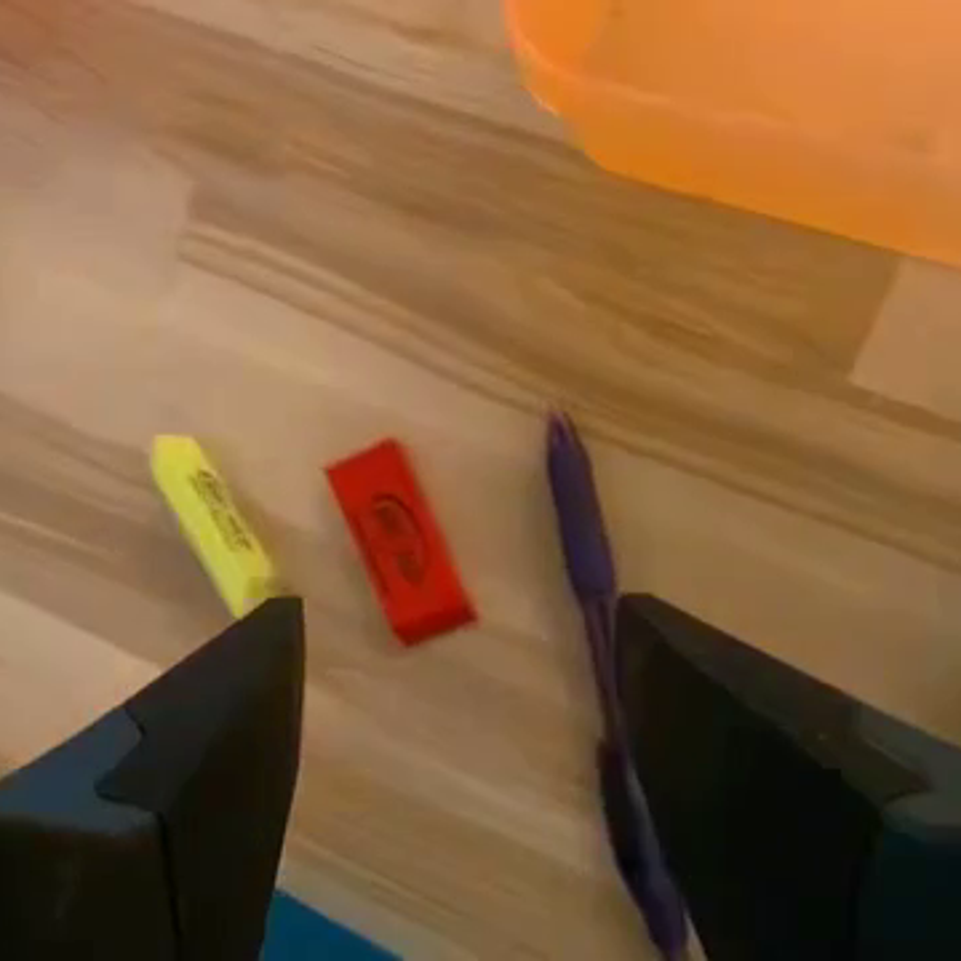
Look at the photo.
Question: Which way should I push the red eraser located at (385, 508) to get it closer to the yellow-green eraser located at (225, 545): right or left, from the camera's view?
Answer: left

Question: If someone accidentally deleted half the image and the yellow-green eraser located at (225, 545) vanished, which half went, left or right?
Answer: left

